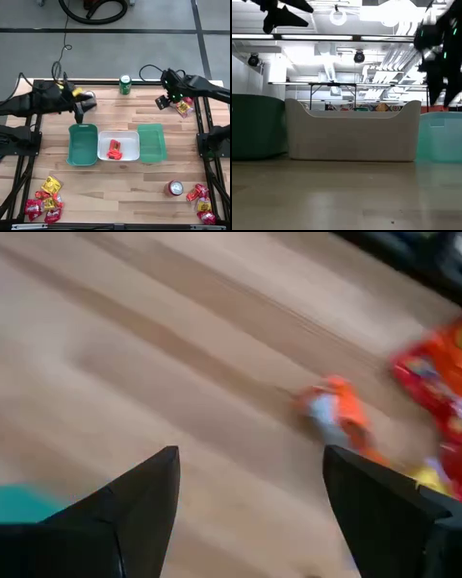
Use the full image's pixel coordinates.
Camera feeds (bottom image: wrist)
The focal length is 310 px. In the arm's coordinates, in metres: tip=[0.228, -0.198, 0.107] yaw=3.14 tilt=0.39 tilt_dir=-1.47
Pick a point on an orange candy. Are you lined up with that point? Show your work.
Orange candy: pixel (335, 415)
Spot straight below the gripper: (248, 436)
Error right in the image ≈ 0.060 m
Error up in the image ≈ 0.015 m
Image right, in the arm's axes = (cos(yaw), sin(yaw)) = (cos(3.14), sin(3.14)) = (-1.000, 0.002)
Image up, in the arm's axes = (-sin(yaw), cos(yaw)) = (-0.002, -1.000)
Move = error right * image right + error up * image up = 0.060 * (-1.000, 0.002) + 0.015 * (-0.002, -1.000) = (-0.060, -0.015) m
Goal = tip + move = (0.228, -0.198) + (-0.060, -0.015) = (0.168, -0.213) m
Distance to move = sqrt((-0.060)^2 + (-0.015)^2) = 0.062 m
Lined up (within 0.02 m)? 0.062 >= 0.02, so no
